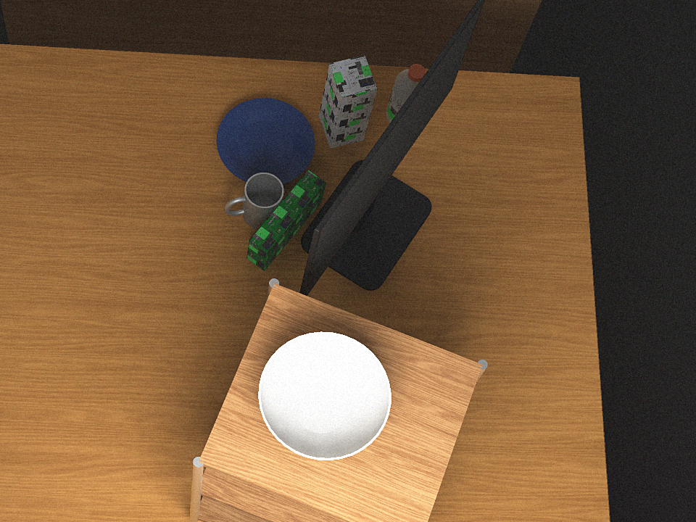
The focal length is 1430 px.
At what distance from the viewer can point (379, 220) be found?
8.608 ft

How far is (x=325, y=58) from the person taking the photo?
3.422 metres

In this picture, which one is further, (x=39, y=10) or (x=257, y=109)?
(x=39, y=10)

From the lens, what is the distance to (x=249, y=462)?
80.42 inches

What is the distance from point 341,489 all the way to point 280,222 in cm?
62.3

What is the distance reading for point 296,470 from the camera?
2.046 metres

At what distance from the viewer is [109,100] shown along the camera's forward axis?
266.3cm

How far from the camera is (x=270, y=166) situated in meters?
2.646

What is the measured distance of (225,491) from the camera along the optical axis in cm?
221.2

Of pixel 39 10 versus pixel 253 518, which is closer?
pixel 253 518

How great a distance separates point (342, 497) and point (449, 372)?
0.250m

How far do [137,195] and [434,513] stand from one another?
77.9 centimetres

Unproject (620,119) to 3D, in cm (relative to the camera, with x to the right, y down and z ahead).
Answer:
(66.4, -34.4, 349.6)

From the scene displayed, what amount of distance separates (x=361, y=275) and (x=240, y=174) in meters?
0.290

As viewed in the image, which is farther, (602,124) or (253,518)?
(602,124)

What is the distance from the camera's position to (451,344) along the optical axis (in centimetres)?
256.1

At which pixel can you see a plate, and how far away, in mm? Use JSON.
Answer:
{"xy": [265, 140], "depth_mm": 2665}

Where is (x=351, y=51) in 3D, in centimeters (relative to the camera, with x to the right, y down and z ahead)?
(0.9, -49.7, 339.0)

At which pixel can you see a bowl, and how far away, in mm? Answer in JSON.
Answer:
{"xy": [324, 396], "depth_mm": 2088}
